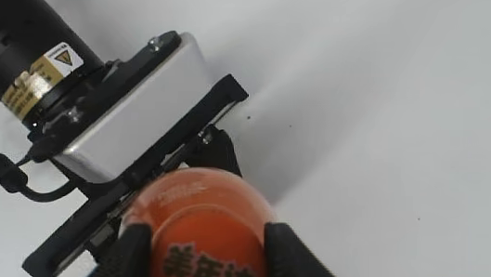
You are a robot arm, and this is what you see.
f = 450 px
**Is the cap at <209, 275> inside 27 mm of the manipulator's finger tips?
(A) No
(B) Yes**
B

